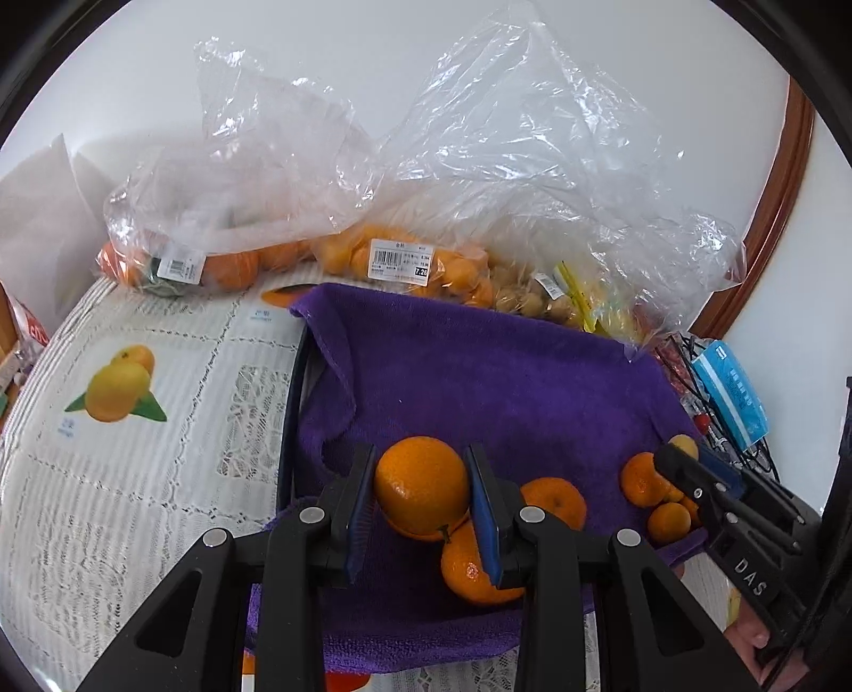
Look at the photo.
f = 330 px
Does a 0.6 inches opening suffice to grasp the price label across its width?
No.
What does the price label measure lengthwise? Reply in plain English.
I make the price label about 2.2 inches.
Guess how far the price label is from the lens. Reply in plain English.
Estimated at 10.9 inches.
